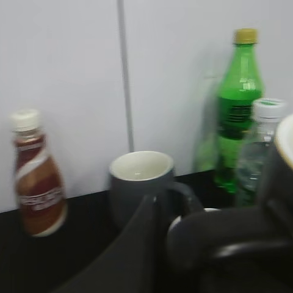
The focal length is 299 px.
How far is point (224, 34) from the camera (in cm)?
44.2
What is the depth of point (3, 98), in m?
0.38
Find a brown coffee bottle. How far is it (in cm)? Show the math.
Position in the image: (37, 177)
Opposite edges: (21, 111), (49, 234)
Size in pixels = sqrt((49 - 21)^2 + (234 - 111)^2) = 126 px
Physical size: about 15.8 cm
Distance = focal length * physical size / size in pixels = 299 * 15.8 / 126 = 37.5 cm
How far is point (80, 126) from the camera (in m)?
0.42
